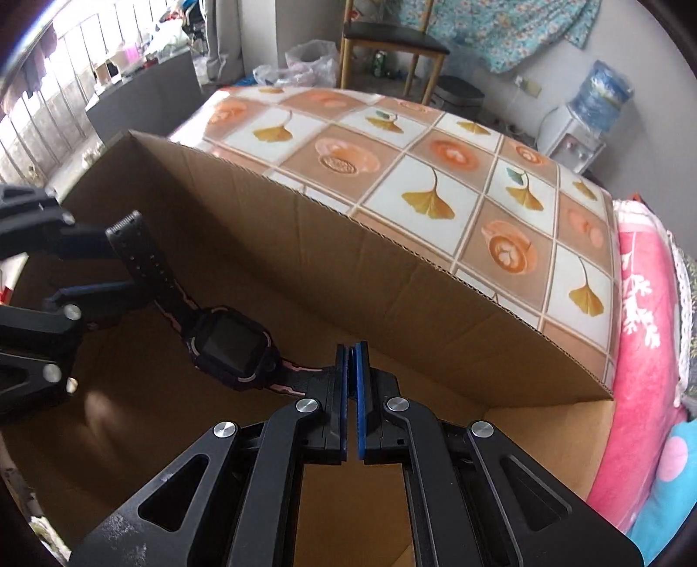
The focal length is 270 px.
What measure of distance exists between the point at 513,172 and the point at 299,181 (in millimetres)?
241

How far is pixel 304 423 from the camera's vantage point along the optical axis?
70mm

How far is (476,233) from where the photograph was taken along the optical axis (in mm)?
215

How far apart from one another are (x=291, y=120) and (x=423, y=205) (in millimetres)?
193

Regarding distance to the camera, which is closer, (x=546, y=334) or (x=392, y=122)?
(x=546, y=334)

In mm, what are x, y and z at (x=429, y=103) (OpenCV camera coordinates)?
(333, -817, 973)

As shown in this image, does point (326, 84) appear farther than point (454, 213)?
Yes

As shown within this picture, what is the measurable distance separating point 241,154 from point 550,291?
1.099 ft

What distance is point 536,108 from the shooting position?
3.366ft

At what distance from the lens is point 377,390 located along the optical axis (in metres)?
0.084

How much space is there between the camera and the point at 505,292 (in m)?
0.195

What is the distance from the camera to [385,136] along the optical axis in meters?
0.264

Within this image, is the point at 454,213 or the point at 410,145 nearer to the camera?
the point at 454,213

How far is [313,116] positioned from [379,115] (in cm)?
8.0

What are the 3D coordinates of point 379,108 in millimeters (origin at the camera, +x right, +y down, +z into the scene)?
(31, -228, 292)

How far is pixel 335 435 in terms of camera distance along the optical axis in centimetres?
6.7

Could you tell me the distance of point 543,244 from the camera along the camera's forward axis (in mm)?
215
